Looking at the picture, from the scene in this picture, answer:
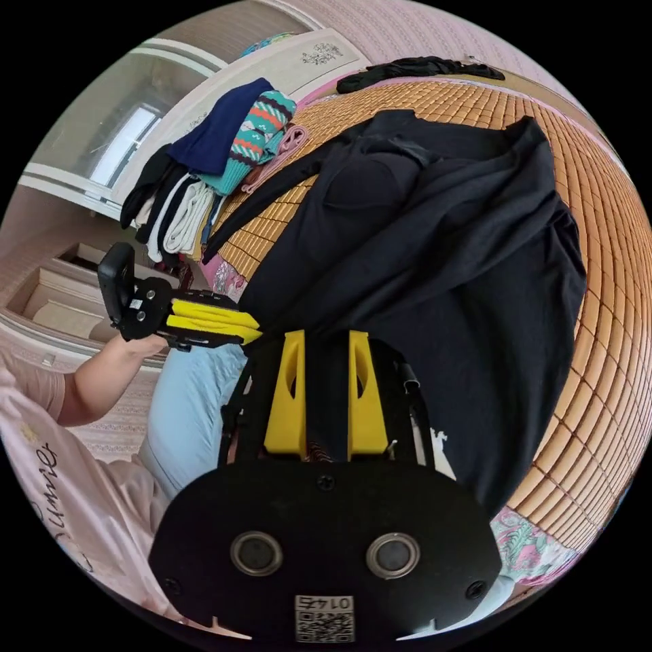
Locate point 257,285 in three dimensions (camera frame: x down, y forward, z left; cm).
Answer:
(-6.6, 25.7, 10.0)

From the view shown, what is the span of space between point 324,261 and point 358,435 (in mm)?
187

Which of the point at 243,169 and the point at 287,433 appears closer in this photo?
the point at 287,433

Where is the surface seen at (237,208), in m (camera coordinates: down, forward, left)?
(-0.315, 0.396, 0.232)

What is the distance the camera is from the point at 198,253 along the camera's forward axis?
0.52m

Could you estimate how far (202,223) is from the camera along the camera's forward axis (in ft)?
1.56

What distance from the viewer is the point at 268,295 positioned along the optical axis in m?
0.24

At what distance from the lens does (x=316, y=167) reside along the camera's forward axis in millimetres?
256

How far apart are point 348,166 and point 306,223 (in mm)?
109

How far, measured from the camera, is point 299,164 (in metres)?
0.28

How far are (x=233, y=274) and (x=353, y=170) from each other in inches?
11.08

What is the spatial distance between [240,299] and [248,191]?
359 millimetres

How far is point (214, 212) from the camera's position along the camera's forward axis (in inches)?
19.31

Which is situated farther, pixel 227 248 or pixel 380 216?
pixel 227 248

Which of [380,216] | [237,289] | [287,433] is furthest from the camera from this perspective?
[237,289]

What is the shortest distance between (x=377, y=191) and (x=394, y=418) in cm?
22.8

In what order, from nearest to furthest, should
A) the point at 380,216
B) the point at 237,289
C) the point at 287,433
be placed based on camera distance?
1. the point at 287,433
2. the point at 380,216
3. the point at 237,289

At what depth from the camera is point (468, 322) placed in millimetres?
126

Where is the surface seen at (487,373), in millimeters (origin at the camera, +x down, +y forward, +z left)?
(31, 113, -122)

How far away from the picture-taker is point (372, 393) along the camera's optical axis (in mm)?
75

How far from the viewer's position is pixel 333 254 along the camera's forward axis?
0.20 metres

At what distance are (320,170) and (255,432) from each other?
0.36 m

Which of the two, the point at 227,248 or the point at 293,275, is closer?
the point at 293,275
